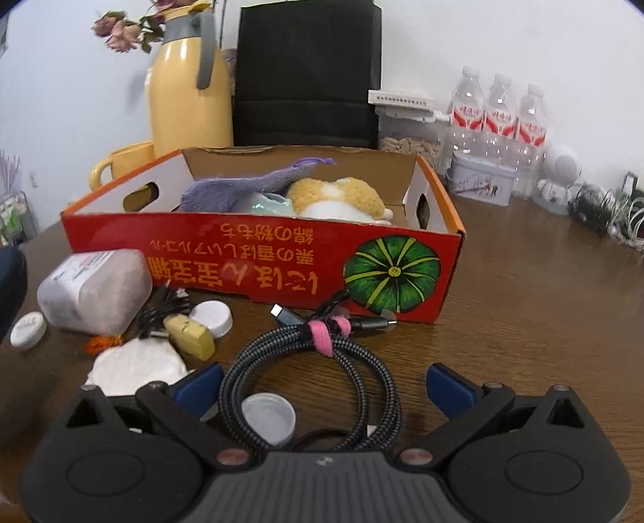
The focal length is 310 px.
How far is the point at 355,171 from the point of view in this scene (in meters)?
0.381

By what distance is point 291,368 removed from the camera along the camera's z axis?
0.172 m

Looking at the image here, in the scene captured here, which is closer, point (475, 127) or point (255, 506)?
point (255, 506)

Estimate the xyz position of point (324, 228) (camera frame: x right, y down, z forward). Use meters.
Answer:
(0.002, -0.019, 0.177)

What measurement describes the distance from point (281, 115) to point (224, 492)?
0.558 m

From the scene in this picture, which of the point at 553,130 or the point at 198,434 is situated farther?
the point at 553,130

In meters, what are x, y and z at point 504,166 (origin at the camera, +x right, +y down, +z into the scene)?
(0.296, -0.163, 0.432)

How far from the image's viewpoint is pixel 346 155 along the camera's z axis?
37.2 cm

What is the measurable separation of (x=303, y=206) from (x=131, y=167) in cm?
39.0

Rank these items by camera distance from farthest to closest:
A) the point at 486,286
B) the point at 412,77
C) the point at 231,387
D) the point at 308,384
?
1. the point at 412,77
2. the point at 486,286
3. the point at 308,384
4. the point at 231,387

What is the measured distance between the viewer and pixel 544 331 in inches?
7.82

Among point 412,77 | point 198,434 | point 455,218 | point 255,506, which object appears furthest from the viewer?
point 412,77

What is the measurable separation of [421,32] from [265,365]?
611 mm

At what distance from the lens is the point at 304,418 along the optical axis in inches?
5.68

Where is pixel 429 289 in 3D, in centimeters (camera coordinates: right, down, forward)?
(6.7, 1.7, 18.8)

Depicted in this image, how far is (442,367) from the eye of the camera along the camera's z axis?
118mm

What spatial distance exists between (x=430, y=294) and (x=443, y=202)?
0.243 feet

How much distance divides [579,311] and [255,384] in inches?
11.40

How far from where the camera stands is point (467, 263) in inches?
11.09

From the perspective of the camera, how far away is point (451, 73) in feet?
1.559

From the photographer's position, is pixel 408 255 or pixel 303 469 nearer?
pixel 303 469

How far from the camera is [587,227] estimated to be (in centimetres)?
42.0

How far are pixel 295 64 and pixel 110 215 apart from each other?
1.369ft
